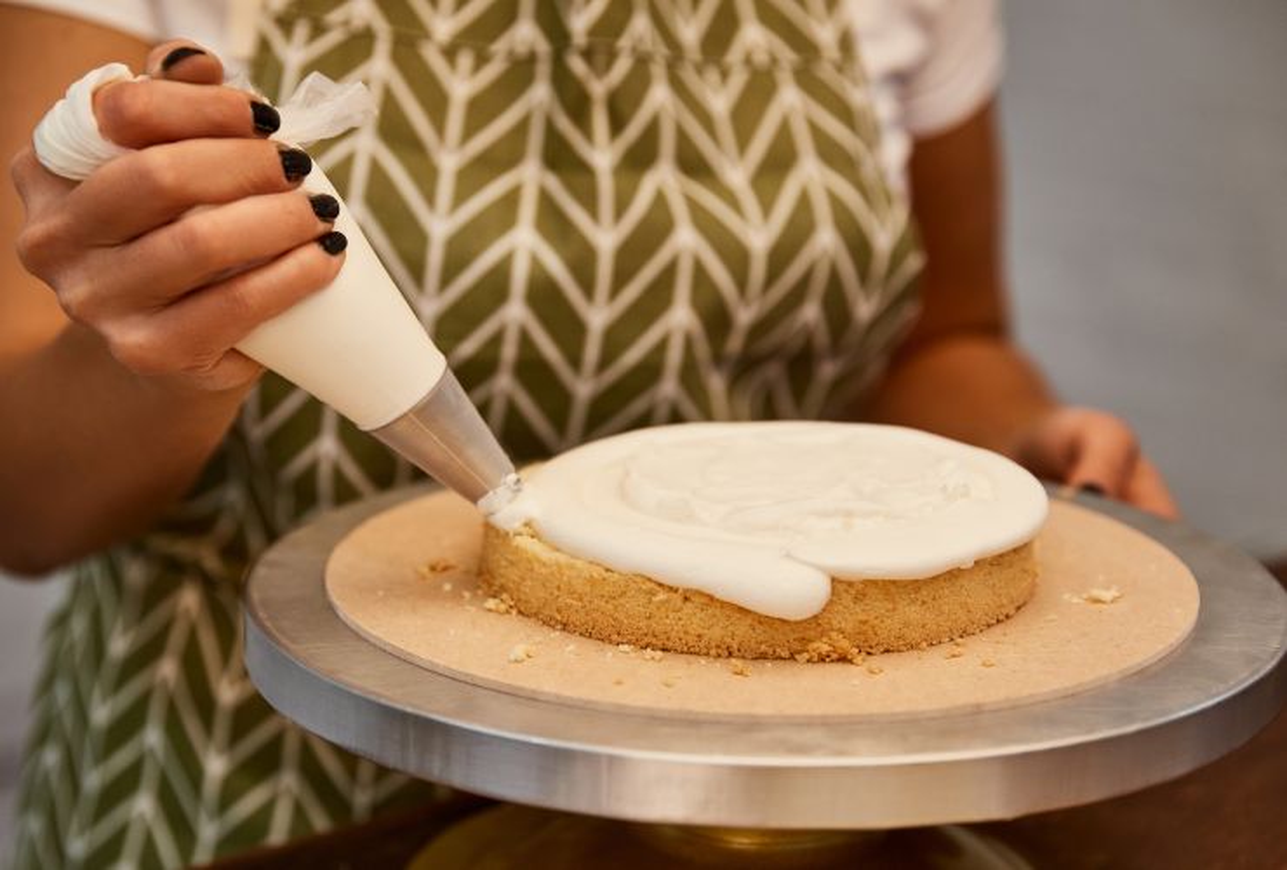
Operator: Edge to edge, how wide is the piping nozzle? No need to be exact.
Robot: Around 24 millimetres across.
Operator: how far is the brown cake board at (x=993, y=667) from the round sponge cake at (x=767, y=542) in real life
No need to be exact.
Robot: ~75 millimetres
Operator: Please tell me how long the round sponge cake at (x=767, y=542) is. No need to be exact.
Robot: 165 millimetres or so.
Operator: How long is the brown cake board at (x=993, y=667)? No need to be exact.
Robot: Maybe 249 millimetres.
Operator: please estimate depth for the round sponge cake at (x=767, y=542)
No need to be exact.
Robot: It's 687 millimetres away.
